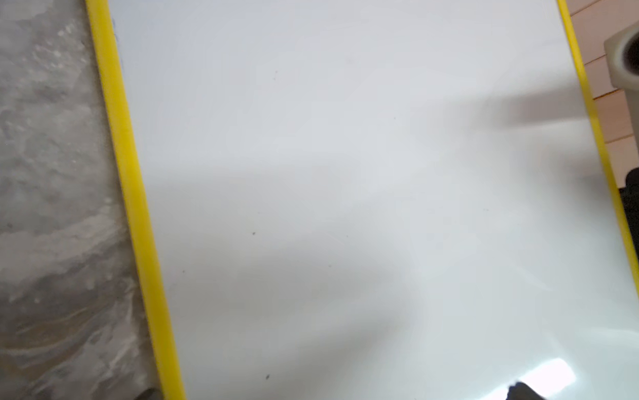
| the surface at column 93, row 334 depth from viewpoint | 95mm |
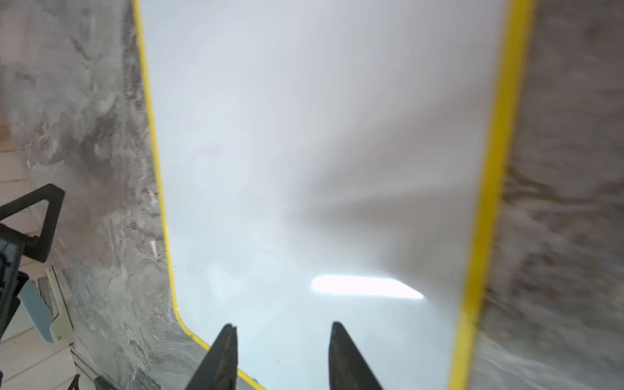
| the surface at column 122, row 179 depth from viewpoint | 263mm |
